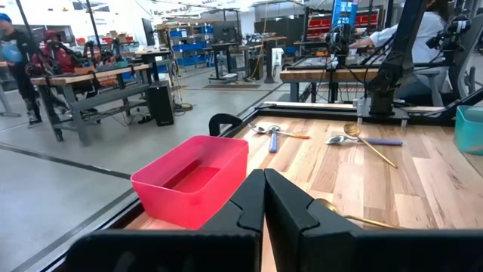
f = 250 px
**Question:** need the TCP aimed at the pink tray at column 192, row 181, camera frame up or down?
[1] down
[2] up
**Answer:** [1] down

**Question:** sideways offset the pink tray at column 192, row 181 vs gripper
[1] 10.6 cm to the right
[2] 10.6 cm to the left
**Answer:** [2] 10.6 cm to the left

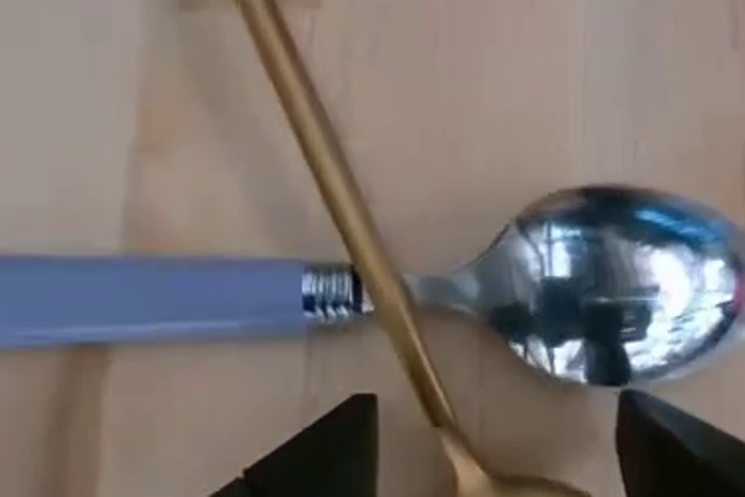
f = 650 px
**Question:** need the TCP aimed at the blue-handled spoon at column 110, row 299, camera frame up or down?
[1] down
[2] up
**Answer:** [2] up

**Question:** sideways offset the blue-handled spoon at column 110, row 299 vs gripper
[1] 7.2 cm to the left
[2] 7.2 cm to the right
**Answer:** [1] 7.2 cm to the left

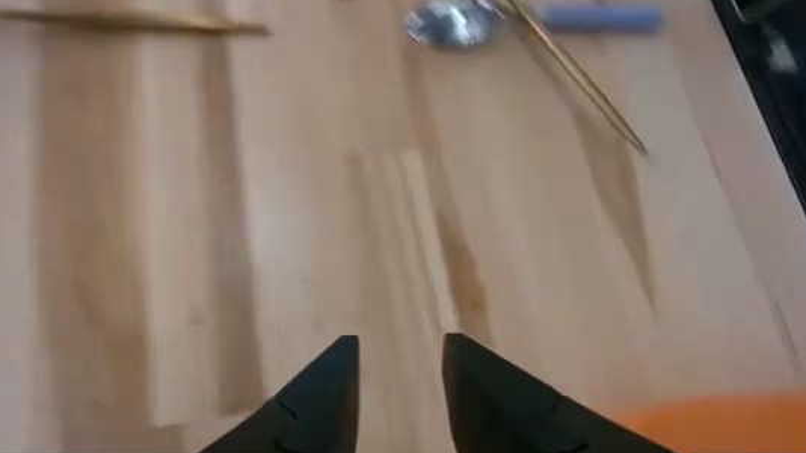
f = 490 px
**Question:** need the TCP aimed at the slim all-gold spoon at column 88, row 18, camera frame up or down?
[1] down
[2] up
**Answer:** [2] up

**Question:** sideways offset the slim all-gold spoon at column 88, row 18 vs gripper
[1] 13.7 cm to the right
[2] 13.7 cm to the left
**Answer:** [2] 13.7 cm to the left

